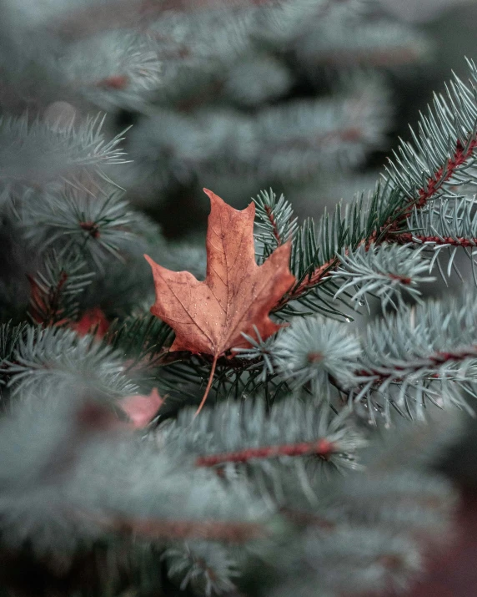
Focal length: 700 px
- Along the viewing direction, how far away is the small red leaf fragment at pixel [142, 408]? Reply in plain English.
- Along the camera's viewing axis, the small red leaf fragment at pixel [142, 408] is 0.348 m out.
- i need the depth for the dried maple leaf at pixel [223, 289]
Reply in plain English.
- The estimated depth of the dried maple leaf at pixel [223, 289] from the camera is 0.380 m.
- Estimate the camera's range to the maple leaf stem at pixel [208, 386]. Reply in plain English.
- In camera coordinates, the maple leaf stem at pixel [208, 386] has a depth of 0.357 m.
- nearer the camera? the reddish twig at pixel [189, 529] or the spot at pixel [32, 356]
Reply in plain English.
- The reddish twig at pixel [189, 529] and the spot at pixel [32, 356] differ in depth, and the closer of them is the reddish twig at pixel [189, 529].
